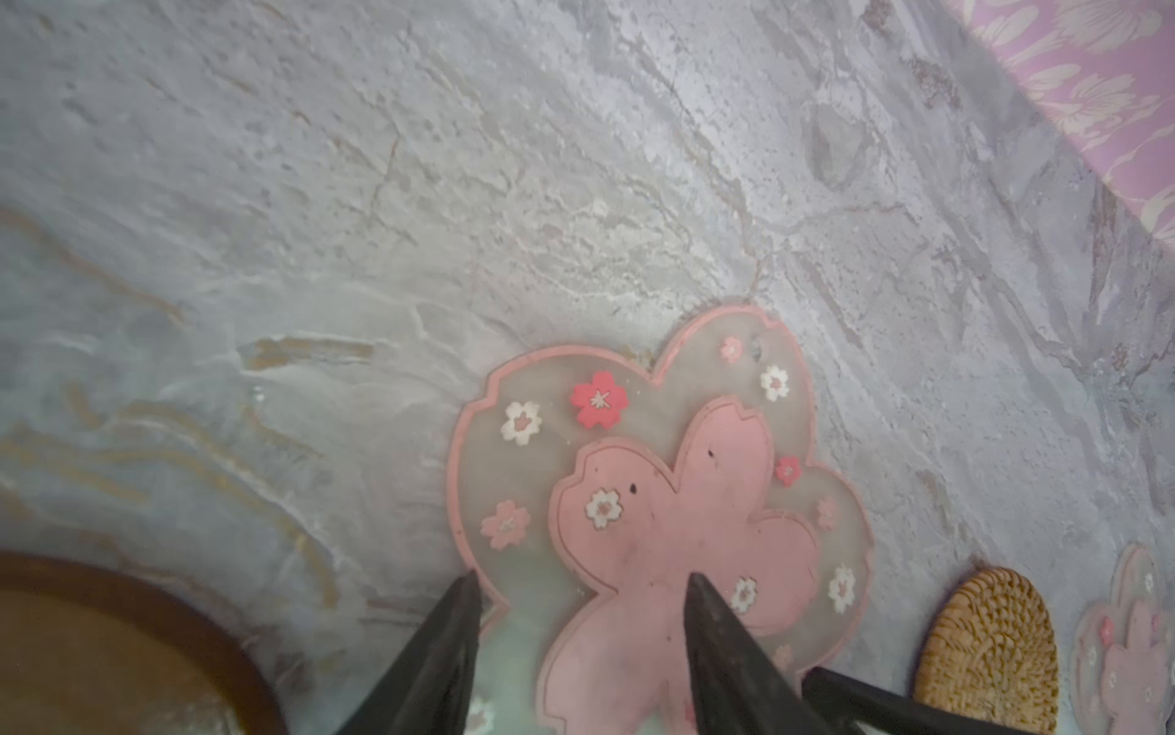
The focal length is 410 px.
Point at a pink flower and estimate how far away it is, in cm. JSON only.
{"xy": [601, 399], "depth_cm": 11.2}
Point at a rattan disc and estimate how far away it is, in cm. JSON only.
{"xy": [989, 652], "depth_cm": 17.7}
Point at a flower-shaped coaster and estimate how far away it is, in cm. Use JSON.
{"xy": [626, 478], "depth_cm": 11.4}
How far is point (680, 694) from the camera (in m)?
0.119
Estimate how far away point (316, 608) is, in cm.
8.6
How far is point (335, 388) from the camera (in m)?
0.088
